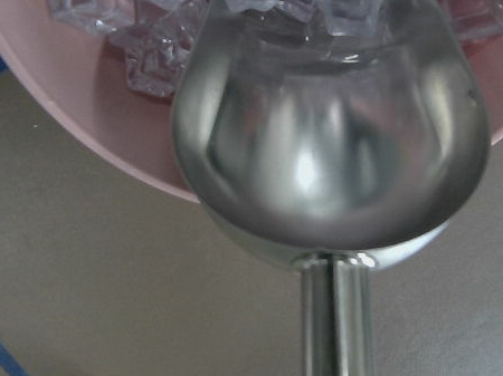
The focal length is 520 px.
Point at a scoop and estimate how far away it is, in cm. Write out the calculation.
Location: (331, 151)
Edge pixels: (234, 239), (486, 119)
Size in pixels = sqrt((486 - 234)^2 + (239 - 119)^2) = 279 px
True size: about 8.3 cm
Depth = focal length * true size / size in pixels = 520 * 8.3 / 279 = 15.5 cm
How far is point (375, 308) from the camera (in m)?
0.333
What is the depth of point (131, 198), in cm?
28.3
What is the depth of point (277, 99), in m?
0.156
